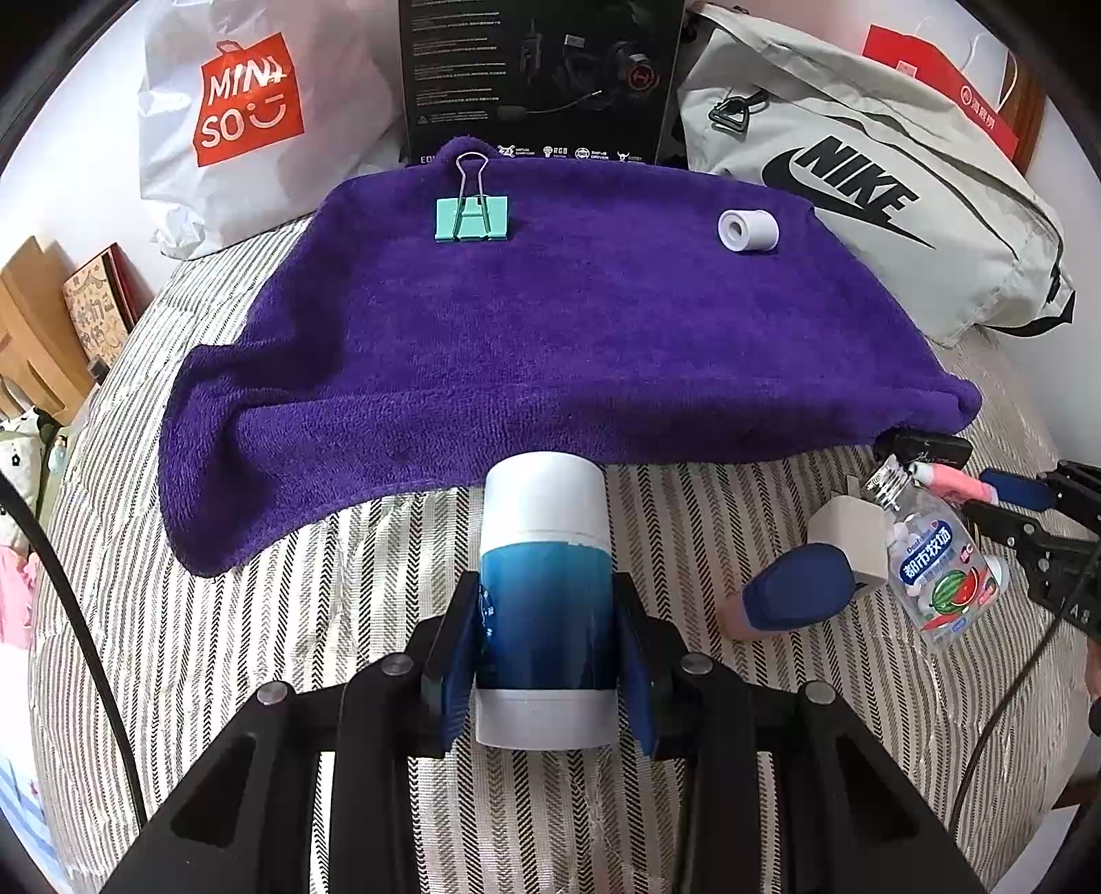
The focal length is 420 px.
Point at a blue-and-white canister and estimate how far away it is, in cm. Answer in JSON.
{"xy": [544, 693], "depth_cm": 8.5}
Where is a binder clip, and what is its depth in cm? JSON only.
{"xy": [479, 215], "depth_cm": 20.4}
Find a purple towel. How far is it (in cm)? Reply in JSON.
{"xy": [391, 361], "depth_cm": 16.5}
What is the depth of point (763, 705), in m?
0.07
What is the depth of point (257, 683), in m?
0.10
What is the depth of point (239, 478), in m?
0.11
